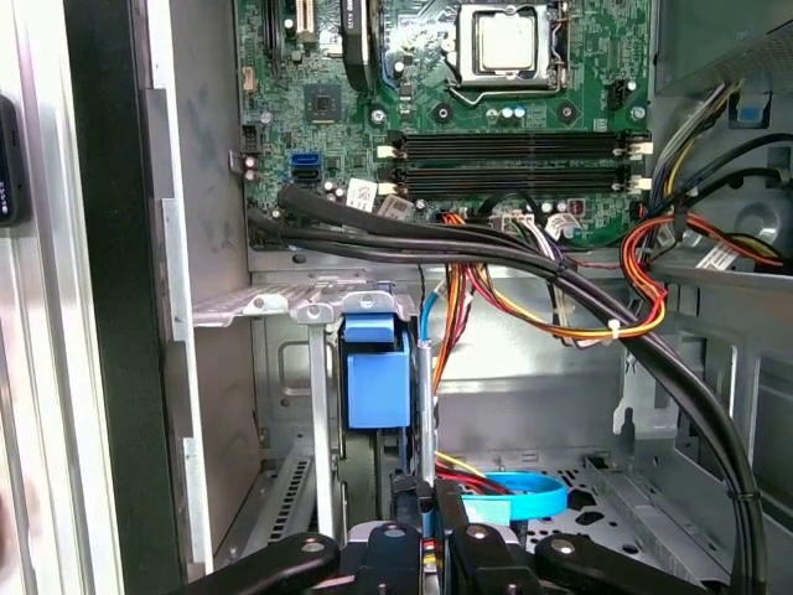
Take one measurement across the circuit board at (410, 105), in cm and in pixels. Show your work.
True size ≈ 24.5 cm
Opposite edges: (240, 105), (646, 105)
Size in pixels = 646 − 240 = 406 px
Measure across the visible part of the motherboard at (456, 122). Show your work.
True size ≈ 24.4 cm
Opposite edges: (242, 122), (646, 122)
Size in pixels = 646 − 242 = 404 px
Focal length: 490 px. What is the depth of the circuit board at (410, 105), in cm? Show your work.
Depth = focal length × true size ÷ size in pixels = 490 × 24.5 ÷ 406 = 29.6 cm
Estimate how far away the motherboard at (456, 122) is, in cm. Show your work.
Depth = focal length × true size ÷ size in pixels = 490 × 24.4 ÷ 404 = 29.6 cm
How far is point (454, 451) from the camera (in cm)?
33.7
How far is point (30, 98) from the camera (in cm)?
30.3
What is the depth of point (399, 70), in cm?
28.0
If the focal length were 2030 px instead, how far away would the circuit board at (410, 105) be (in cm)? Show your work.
Depth = focal length × true size ÷ size in pixels = 2030 × 24.5 ÷ 406 = 122.5 cm
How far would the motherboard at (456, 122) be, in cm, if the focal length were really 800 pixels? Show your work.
Depth = focal length × true size ÷ size in pixels = 800 × 24.4 ÷ 404 = 48.3 cm
